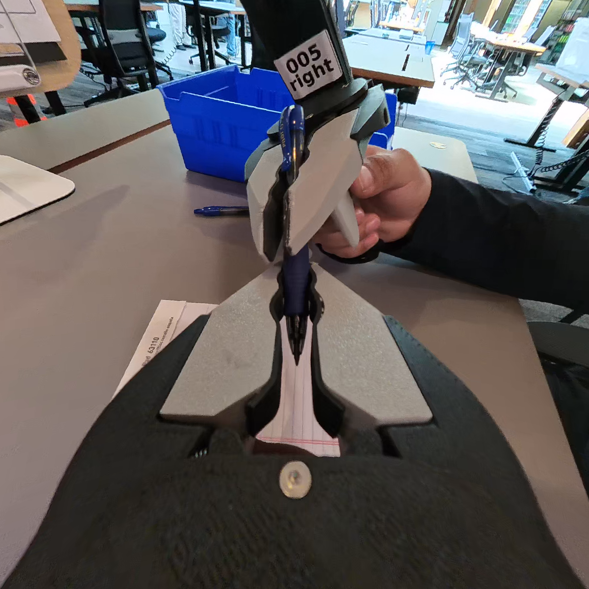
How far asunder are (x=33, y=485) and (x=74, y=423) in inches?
1.24

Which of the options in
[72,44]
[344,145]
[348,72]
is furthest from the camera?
[72,44]

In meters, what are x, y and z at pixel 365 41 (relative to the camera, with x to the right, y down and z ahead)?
(0.621, -2.222, 2.348)

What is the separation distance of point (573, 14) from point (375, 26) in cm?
320.1

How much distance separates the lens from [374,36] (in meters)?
2.814

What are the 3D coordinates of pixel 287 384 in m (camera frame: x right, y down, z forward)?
(-0.005, 0.065, 0.200)

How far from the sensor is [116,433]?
62 millimetres

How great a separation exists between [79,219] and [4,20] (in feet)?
0.548

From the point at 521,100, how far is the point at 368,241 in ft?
22.481

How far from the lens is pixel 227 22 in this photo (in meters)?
4.122

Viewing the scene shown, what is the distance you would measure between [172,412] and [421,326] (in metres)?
0.232

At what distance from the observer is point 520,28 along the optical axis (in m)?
4.572

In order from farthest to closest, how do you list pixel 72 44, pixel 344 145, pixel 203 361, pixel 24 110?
pixel 24 110 → pixel 72 44 → pixel 344 145 → pixel 203 361

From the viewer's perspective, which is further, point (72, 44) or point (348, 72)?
point (72, 44)

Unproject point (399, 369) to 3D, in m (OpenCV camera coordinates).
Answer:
(0.029, 0.021, 0.076)

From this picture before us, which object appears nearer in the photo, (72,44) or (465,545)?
(465,545)

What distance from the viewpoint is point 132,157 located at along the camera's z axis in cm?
41.9

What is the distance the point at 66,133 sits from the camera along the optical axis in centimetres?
45.5

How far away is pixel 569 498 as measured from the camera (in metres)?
0.169

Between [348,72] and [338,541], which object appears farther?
[348,72]

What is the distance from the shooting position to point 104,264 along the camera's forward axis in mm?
264

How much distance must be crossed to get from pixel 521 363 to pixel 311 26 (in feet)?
0.965

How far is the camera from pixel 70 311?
0.740ft
